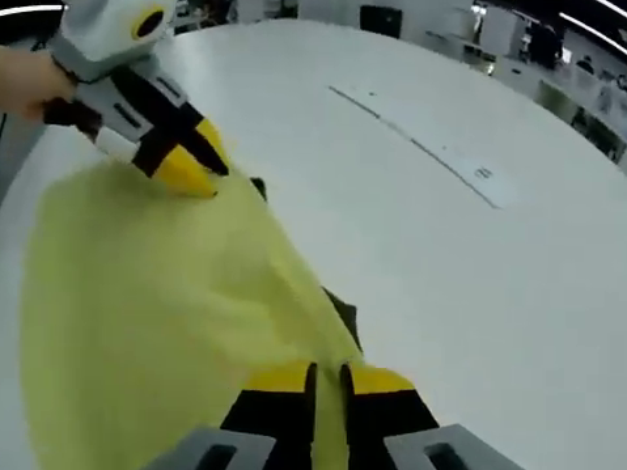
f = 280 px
Operator: how far away is point (533, 314) from the camera in this shot
Reply in plain English.
Robot: By my estimate, point (533, 314) is 5.3 inches from the camera.
Operator: how far away is point (117, 174) from the camera in this shot
Reply in plain English.
Robot: By my estimate, point (117, 174) is 8.3 inches from the camera.
Operator: how far away is point (393, 295) from the camera in this shot
Reply in plain English.
Robot: By my estimate, point (393, 295) is 5.9 inches from the camera.
Operator: how far away is point (330, 64) from the camera in this shot
Reply in plain English.
Robot: By my estimate, point (330, 64) is 19.0 inches from the camera.
Operator: how far away is point (377, 267) from the camera in this shot
Reply in plain English.
Robot: By my estimate, point (377, 267) is 6.4 inches from the camera.
Operator: how far away is point (164, 49) from the camera in this shot
Reply in plain English.
Robot: By my estimate, point (164, 49) is 35.0 inches from the camera.
Operator: Work out how far point (128, 246) is from the camera's viewpoint. Reply in plain English.
Robot: Looking through the camera, point (128, 246) is about 6.3 inches away.
